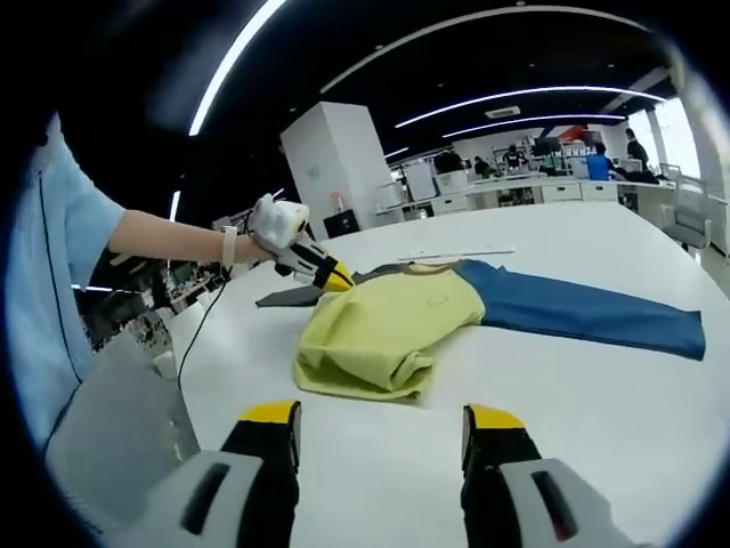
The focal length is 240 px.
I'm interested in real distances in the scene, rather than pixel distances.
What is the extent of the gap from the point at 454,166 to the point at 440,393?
4.473m

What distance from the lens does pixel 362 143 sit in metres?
2.876

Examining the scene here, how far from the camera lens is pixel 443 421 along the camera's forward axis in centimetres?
16.5

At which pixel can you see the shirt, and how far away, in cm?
(381, 332), 30.1 cm

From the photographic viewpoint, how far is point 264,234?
306mm

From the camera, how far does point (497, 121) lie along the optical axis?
14.936 ft

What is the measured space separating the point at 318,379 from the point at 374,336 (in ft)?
0.284

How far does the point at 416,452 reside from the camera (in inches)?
5.78

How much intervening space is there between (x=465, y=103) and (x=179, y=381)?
17.720 ft

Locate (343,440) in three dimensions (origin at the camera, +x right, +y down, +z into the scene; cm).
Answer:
(-2.9, 12.4, 17.6)

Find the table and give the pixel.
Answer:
[593,400]

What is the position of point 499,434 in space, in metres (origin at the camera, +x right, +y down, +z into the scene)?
(0.045, 0.052, 0.070)

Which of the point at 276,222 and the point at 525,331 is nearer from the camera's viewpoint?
the point at 525,331

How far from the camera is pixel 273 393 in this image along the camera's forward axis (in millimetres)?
260

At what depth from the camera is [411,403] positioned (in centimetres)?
19.5

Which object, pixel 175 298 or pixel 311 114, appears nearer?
pixel 311 114

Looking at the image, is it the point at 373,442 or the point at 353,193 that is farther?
the point at 353,193

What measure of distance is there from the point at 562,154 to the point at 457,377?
19.667 feet

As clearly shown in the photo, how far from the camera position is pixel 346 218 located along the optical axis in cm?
280.8
